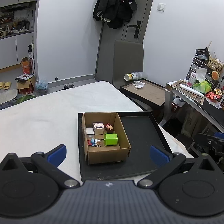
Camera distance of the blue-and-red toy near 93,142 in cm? About 52.5 cm.
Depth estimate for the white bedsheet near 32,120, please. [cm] About 58.2 cm.
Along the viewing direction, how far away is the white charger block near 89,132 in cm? About 55.6 cm.
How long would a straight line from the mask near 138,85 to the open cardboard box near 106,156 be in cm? About 82.0 cm.
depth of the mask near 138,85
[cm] About 110.7 cm.
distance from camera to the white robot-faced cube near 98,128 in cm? About 56.0 cm.
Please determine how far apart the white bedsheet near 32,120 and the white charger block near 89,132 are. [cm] About 32.2 cm.
